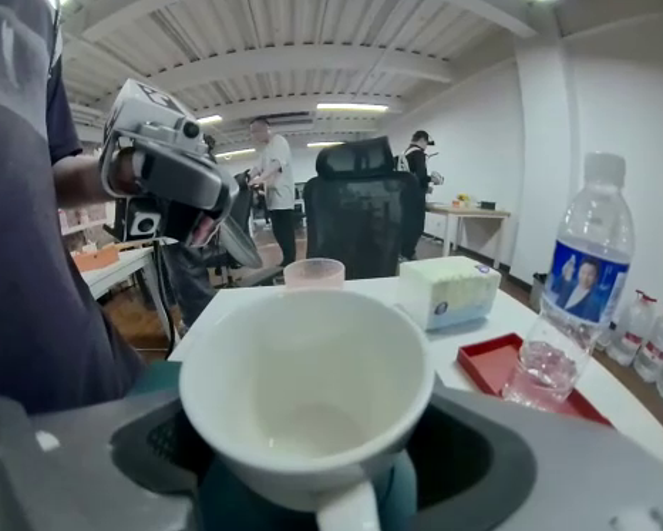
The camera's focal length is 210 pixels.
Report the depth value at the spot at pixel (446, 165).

about 3.061m

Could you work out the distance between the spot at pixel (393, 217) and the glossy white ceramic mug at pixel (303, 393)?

about 0.799m

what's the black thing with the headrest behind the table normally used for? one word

Sitting

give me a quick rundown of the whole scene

A white cup is right in front of the camera, with a white table behind it holding a small translucent cup, a tissue pack, a red tray and a clear plastic bottle with a blue label. Someone on the left is holding a grey and black handheld device, and a black office chair sits on the far side of the table. Two more people are standing further back in a white-walled room with strip lights on the ceiling.

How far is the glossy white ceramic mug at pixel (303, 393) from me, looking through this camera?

about 0.111m

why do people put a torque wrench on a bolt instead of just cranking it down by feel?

It lets you tighten the bolt to a specified torque, so it's neither too loose nor overtightened.

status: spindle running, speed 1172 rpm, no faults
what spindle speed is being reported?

The spindle speed is reported as 1172 rpm.

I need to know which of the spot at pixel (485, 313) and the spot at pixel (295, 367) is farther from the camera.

the spot at pixel (485, 313)

